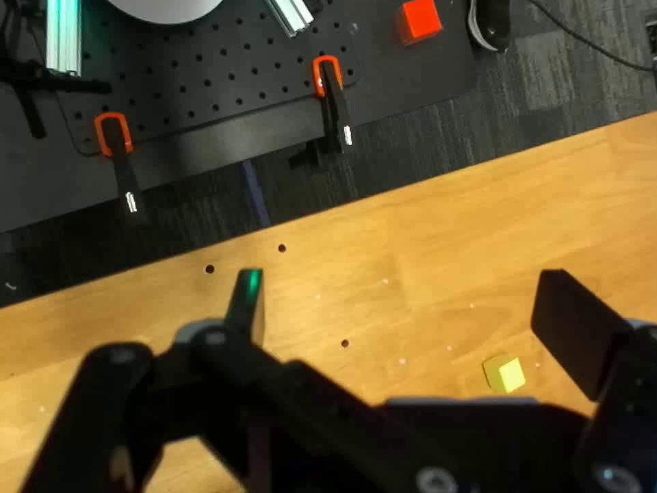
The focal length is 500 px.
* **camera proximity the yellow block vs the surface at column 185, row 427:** The surface at column 185, row 427.
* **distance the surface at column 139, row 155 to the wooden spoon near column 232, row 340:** No wooden spoon in this image.
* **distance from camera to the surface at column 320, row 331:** 579 mm.
